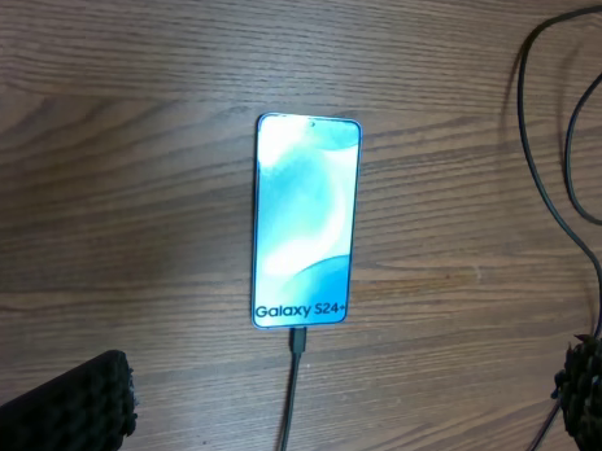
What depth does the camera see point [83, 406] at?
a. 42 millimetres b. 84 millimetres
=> b.
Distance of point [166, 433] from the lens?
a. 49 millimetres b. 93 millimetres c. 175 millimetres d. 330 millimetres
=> d.
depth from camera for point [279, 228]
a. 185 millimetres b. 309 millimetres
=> b.
